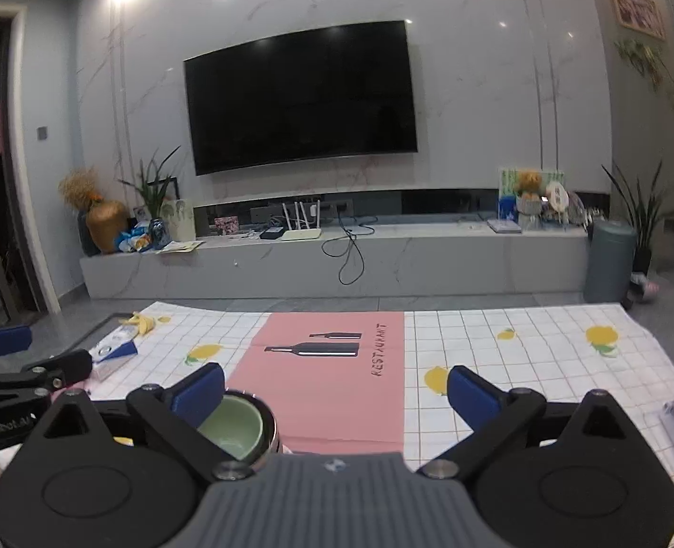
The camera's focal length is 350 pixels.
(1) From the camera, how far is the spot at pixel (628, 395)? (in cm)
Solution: 37.6
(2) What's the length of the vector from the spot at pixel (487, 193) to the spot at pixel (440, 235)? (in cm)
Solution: 44.1
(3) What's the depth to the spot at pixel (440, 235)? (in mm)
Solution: 1621
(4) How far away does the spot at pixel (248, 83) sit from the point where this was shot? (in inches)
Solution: 63.9
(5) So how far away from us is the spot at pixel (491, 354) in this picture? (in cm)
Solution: 54.6
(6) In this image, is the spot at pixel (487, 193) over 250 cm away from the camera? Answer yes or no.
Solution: No
